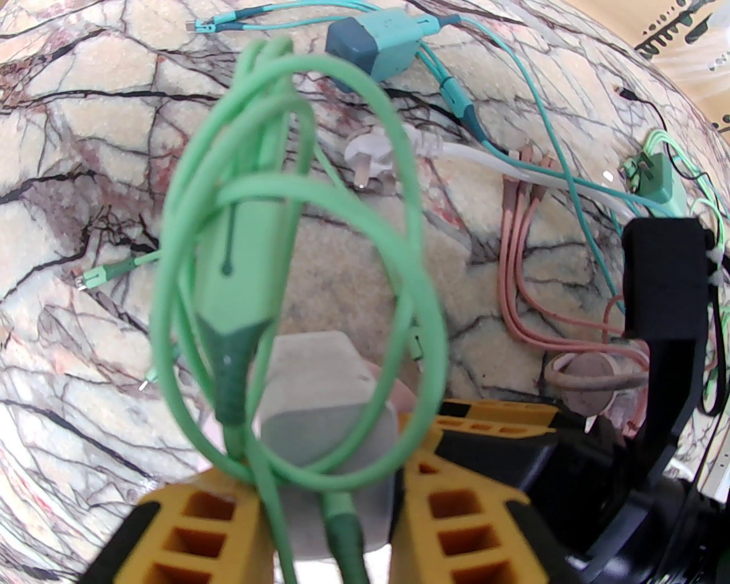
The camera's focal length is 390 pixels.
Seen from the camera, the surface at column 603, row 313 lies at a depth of 19.3 cm.
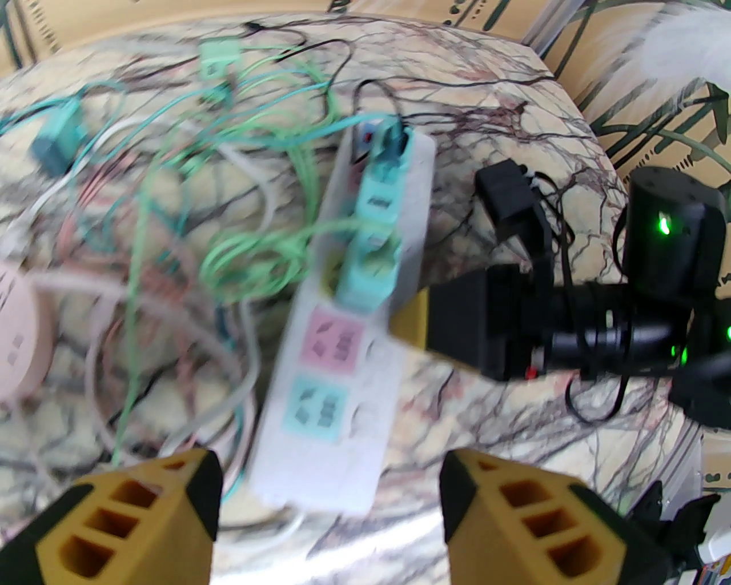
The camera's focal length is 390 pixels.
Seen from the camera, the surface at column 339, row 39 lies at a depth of 38.0 cm.
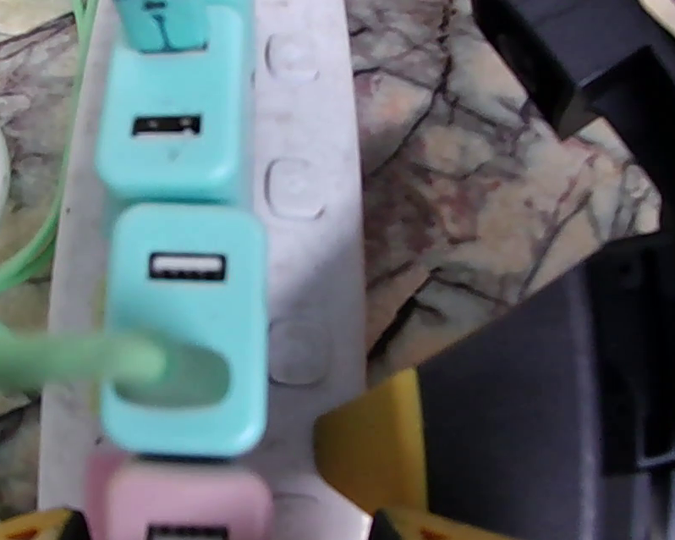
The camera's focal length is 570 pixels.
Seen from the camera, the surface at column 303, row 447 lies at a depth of 12.4 cm.
